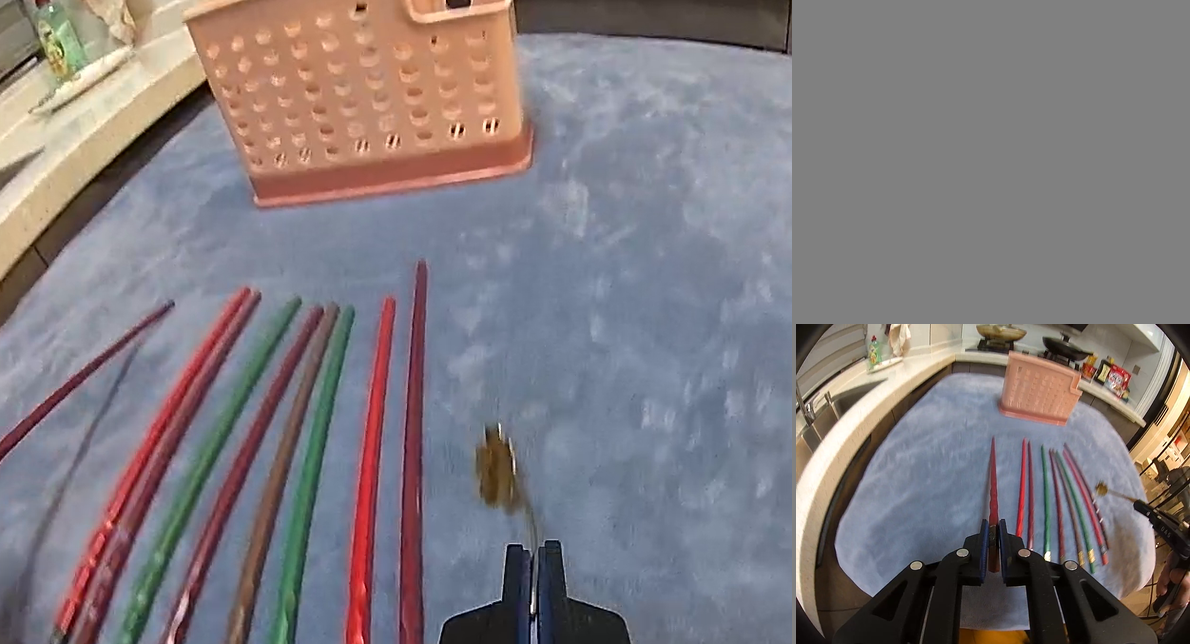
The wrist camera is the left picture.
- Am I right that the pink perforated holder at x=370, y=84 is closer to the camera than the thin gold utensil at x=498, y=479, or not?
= no
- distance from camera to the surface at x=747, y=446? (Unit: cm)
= 18.1
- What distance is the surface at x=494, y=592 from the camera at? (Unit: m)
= 0.175
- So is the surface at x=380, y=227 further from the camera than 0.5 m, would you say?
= no
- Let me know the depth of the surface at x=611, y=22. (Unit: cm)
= 64.7
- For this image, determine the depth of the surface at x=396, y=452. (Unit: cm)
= 22.5
